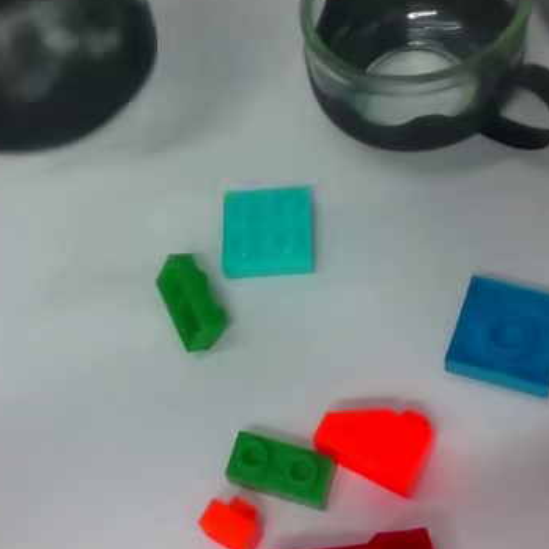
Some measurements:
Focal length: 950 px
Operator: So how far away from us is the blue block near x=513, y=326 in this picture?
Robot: approximately 30.0 centimeters
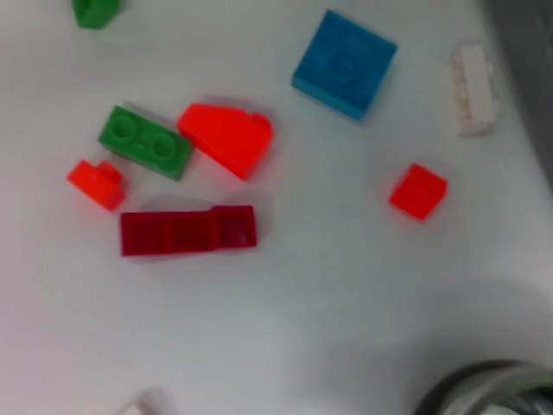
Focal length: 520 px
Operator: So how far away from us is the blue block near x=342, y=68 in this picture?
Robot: approximately 20.7 centimeters
